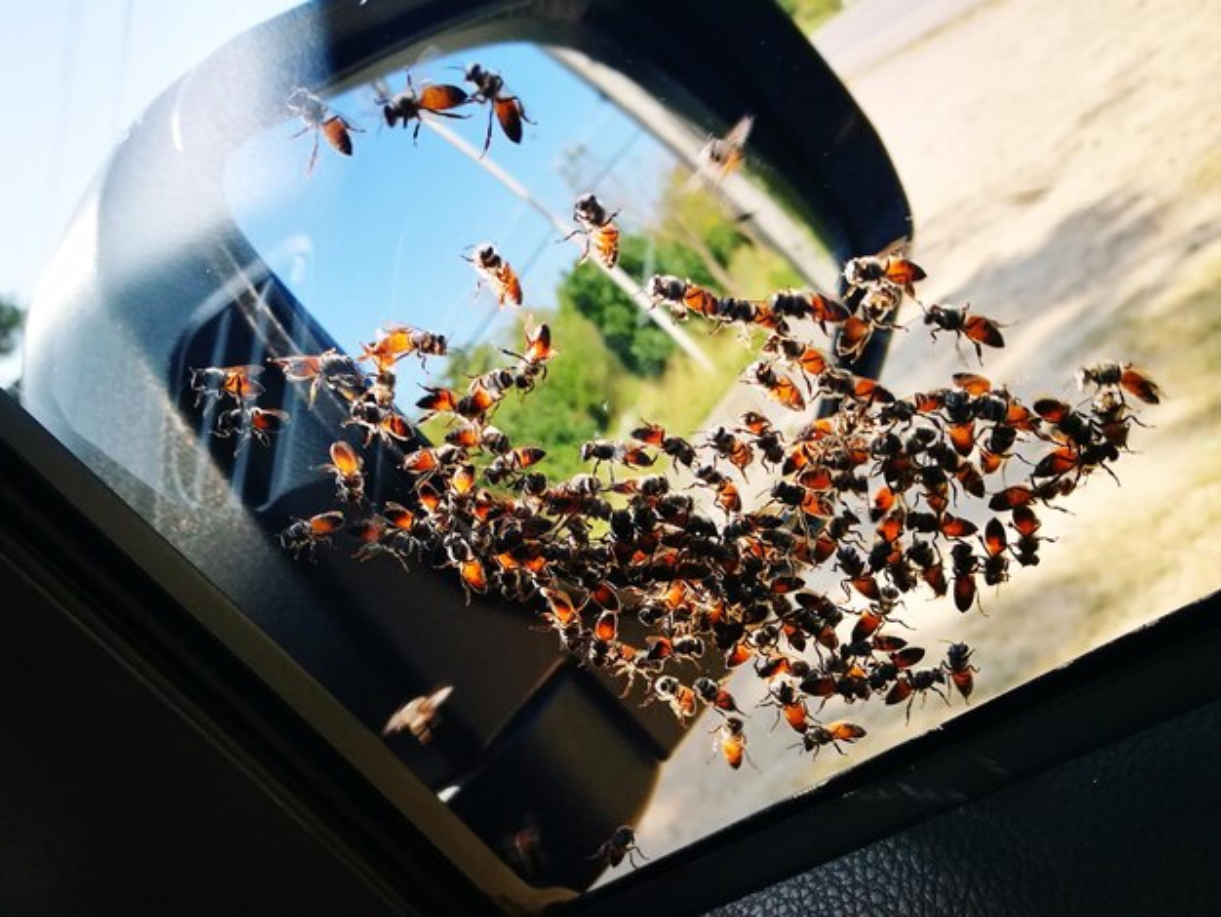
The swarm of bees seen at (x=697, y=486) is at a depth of 22.6 centimeters.
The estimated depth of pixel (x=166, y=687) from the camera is 21.2 centimeters.
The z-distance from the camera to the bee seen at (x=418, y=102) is 21.3 centimeters.
